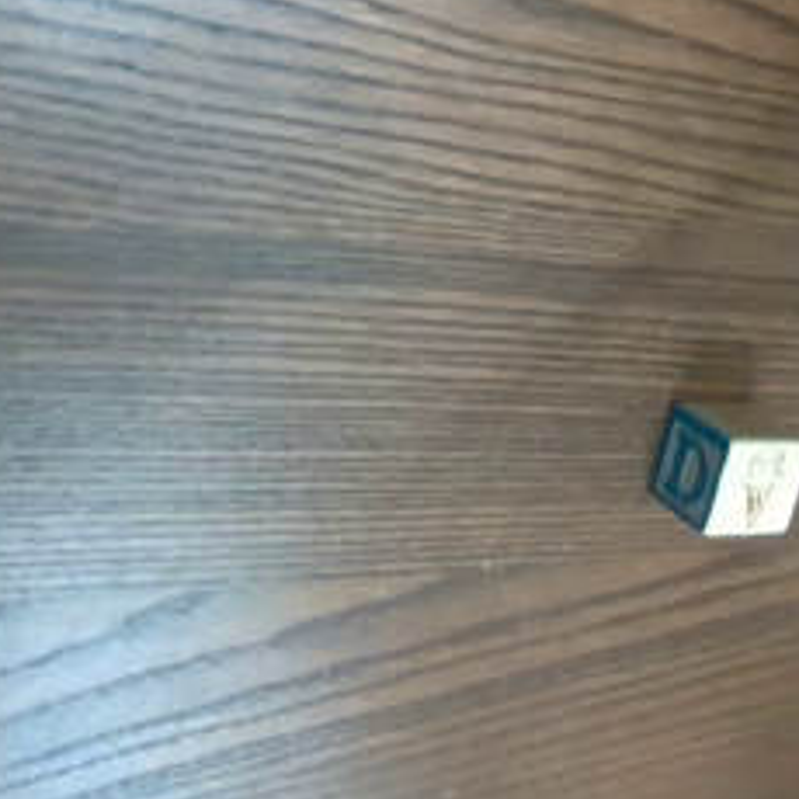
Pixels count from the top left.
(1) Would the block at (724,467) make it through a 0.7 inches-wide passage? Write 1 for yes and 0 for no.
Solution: 0
